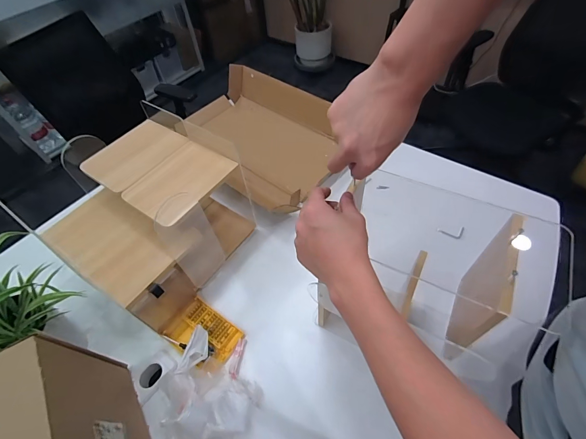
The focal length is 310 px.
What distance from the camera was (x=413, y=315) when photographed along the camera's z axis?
0.684m

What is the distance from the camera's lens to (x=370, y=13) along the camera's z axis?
7.516 ft

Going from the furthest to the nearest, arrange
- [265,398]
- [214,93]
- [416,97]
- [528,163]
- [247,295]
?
[214,93] > [528,163] > [247,295] > [265,398] > [416,97]

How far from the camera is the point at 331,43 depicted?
2540 millimetres

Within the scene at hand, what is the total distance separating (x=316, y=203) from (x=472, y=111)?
5.406 ft

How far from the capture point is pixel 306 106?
3.518ft

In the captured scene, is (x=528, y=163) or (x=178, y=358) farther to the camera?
(x=528, y=163)

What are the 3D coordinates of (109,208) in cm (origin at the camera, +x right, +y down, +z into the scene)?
(-43.3, -2.6, 73.4)

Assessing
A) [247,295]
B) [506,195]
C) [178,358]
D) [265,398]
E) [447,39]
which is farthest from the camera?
[506,195]

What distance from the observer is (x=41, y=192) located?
7.029 ft

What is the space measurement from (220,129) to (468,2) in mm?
1041

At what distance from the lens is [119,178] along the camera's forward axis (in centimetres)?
65.5

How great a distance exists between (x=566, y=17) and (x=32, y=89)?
246.9 centimetres

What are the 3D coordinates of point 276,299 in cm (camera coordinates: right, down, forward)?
(-3.9, 19.2, 74.8)

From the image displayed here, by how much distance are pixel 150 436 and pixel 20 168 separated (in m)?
2.241

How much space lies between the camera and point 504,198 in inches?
32.95

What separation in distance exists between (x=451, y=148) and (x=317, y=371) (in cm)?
170.2

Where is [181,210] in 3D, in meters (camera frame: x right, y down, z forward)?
(-0.211, -0.016, 0.589)

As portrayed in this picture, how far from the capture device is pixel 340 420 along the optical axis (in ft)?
1.964

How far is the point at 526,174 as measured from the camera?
5.065 feet

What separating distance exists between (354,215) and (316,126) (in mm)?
753

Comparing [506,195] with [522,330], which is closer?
[522,330]

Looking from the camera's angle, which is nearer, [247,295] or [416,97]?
[416,97]
